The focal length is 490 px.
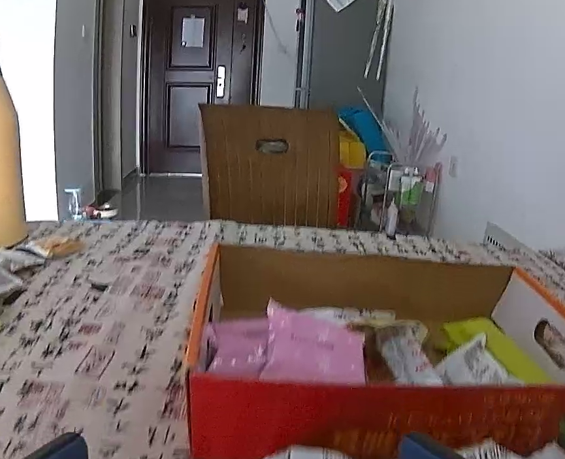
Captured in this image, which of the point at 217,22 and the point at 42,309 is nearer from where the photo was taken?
the point at 42,309

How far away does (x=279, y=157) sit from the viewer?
4.282ft

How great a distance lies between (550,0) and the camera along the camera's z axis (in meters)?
1.250

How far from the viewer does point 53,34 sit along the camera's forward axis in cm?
239.7

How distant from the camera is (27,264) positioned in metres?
0.540

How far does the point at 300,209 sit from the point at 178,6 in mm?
3905

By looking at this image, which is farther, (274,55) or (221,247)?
(274,55)

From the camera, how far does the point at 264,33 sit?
4.561 m

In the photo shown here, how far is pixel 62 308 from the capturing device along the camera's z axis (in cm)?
45.9

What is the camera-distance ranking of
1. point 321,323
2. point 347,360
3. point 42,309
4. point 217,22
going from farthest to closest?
point 217,22 > point 42,309 > point 321,323 > point 347,360

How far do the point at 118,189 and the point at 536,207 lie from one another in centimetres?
340.2

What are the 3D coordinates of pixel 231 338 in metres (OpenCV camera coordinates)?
(-0.036, 0.077, 0.341)

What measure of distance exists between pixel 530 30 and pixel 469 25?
514 millimetres

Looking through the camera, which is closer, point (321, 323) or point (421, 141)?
point (321, 323)

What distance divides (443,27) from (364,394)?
7.463 feet

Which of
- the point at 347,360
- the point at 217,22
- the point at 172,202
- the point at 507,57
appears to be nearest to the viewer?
the point at 347,360

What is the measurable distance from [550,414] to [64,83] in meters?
2.997

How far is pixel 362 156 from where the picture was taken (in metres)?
2.673

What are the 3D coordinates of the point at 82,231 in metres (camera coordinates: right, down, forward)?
(-0.305, -0.004, 0.709)

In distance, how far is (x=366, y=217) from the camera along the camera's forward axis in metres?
2.387

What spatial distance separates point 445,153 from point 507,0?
798 millimetres

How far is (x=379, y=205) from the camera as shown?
2.313 metres

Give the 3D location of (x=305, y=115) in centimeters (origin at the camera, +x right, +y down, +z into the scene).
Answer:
(6.5, -31.7, 133.4)
